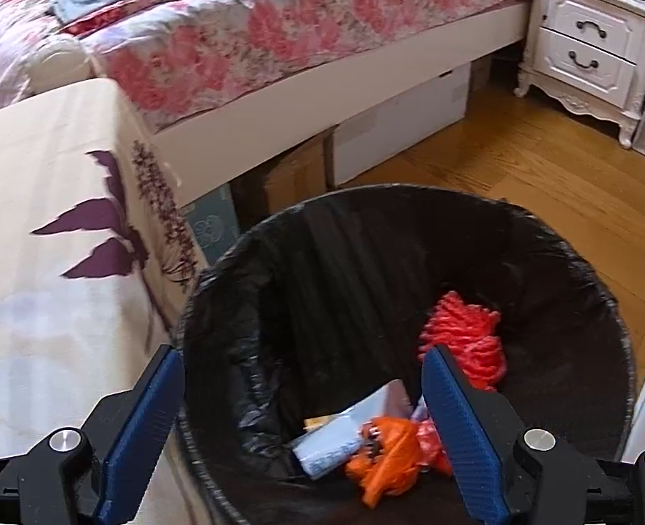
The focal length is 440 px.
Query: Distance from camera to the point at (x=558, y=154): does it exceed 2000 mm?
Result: nope
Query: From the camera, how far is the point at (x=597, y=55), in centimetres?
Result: approx. 125.2 cm
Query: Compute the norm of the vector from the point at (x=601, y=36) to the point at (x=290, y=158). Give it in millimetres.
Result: approx. 1237 mm
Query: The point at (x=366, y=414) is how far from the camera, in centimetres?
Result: approx. 30.1 cm
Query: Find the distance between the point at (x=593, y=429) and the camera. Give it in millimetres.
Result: approx. 207 mm
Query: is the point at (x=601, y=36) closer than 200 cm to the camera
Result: yep
